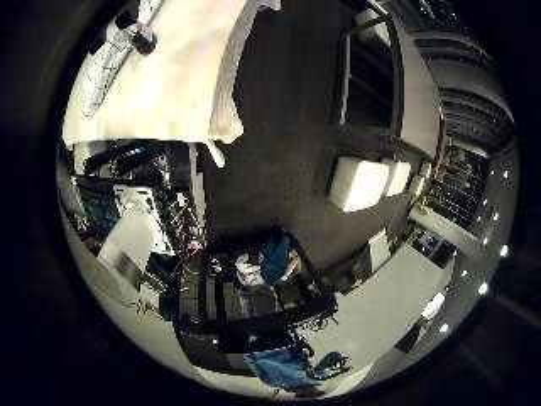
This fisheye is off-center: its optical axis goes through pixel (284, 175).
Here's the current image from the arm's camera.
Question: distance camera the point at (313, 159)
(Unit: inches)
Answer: The depth is 43.9 in.

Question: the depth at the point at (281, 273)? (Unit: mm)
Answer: 728 mm, roughly.

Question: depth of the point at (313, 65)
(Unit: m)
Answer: Its depth is about 0.877 m.

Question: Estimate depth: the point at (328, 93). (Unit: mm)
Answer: The camera is 1001 mm from the point at (328, 93).

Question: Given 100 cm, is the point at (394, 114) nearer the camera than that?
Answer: Yep

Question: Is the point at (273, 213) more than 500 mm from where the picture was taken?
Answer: Yep

